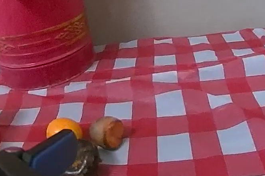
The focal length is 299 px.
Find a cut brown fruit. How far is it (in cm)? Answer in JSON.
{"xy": [107, 132], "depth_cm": 24.9}
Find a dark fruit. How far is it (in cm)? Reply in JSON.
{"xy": [82, 165], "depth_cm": 21.4}
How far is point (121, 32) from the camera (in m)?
0.51
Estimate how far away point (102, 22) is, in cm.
49.9
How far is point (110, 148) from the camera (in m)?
0.26
